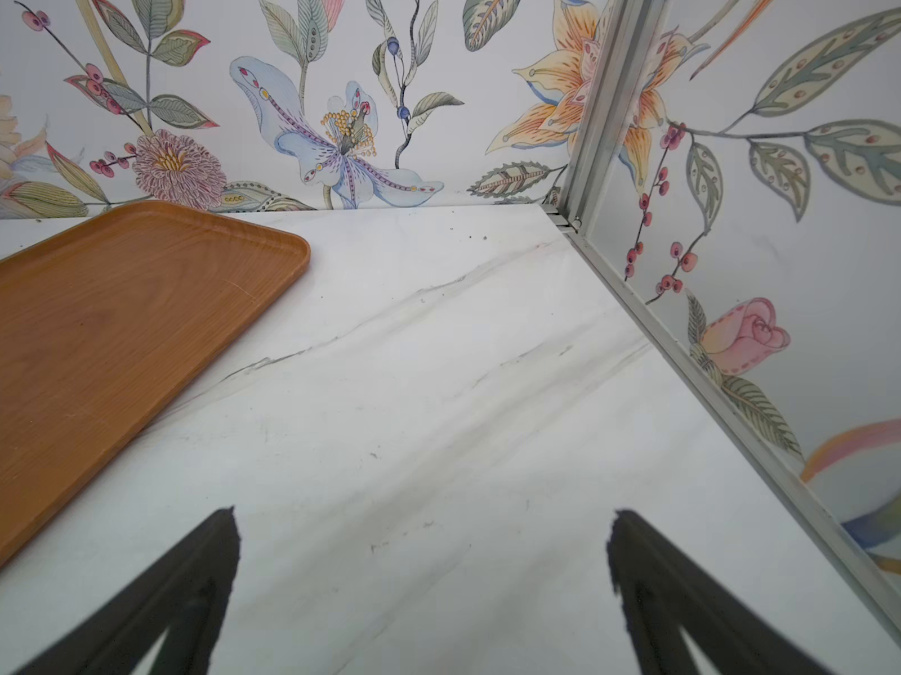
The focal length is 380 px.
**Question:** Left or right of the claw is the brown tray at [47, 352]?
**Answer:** The brown tray at [47, 352]? left.

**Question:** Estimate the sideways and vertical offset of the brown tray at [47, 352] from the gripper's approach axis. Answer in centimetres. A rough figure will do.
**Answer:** It's 26 centimetres left and 4 centimetres down.

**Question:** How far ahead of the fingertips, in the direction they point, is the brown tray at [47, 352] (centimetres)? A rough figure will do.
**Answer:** 16 centimetres ahead.

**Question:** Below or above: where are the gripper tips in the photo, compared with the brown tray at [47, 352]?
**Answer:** In the photo, the gripper tips are below the brown tray at [47, 352].

